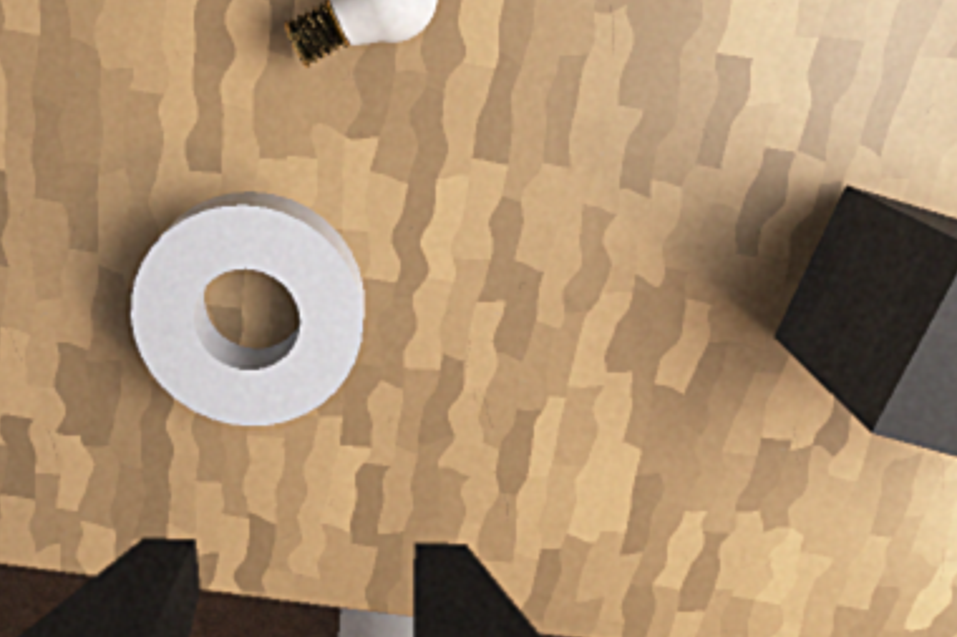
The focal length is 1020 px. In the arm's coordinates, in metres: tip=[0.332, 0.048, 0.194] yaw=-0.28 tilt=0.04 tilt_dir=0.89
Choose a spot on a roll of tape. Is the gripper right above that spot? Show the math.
Roll of tape: at (225, 363)
Spot straight below the gripper: (357, 185)
Offset right in the image ~ -0.039 m
Offset up in the image ~ -0.051 m
Image right, in the arm's axes = (cos(yaw), sin(yaw)) = (cos(-0.28), sin(-0.28)) = (0.961, -0.276)
Image up, in the arm's axes = (-sin(yaw), cos(yaw)) = (0.276, 0.961)
Move = offset right * image right + offset up * image up = -0.039 * (0.961, -0.276) + (-0.051) * (0.276, 0.961) = (-0.052, -0.038) m
New position = tip + move = (0.332, 0.048) + (-0.052, -0.038) = (0.280, 0.010) m
Length of the move = sqrt((-0.052)**2 + (-0.038)**2) = 0.064 m
Lined up (within 0.02 m)? 0.064 >= 0.02, so no
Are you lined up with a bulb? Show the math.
Bulb: at (368, 8)
Spot straight below the gripper: (357, 185)
Offset right in the image ~ 0.004 m
Offset up in the image ~ 0.050 m
Image right, in the arm's axes = (cos(yaw), sin(yaw)) = (cos(-0.28), sin(-0.28)) = (0.961, -0.276)
Image up, in the arm's axes = (-sin(yaw), cos(yaw)) = (0.276, 0.961)
Move = offset right * image right + offset up * image up = 0.004 * (0.961, -0.276) + 0.050 * (0.276, 0.961) = (0.018, 0.047) m
New position = tip + move = (0.332, 0.048) + (0.018, 0.047) = (0.350, 0.095) m
Length of the move = sqrt(0.018**2 + 0.047**2) = 0.050 m
Lined up (within 0.02 m)? 0.050 >= 0.02, so no
